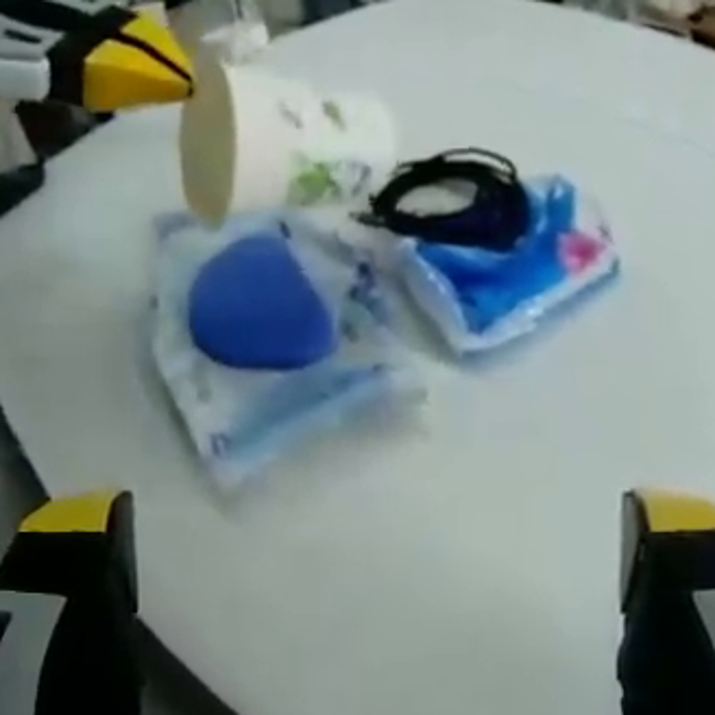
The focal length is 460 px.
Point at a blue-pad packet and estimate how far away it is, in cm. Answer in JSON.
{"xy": [260, 334], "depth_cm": 23.8}
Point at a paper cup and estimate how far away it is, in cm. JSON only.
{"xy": [271, 153], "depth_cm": 15.7}
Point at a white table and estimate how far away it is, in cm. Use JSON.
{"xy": [713, 284], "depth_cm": 25.1}
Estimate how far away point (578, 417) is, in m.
0.202
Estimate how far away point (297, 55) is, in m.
0.624
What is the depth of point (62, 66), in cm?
14.3
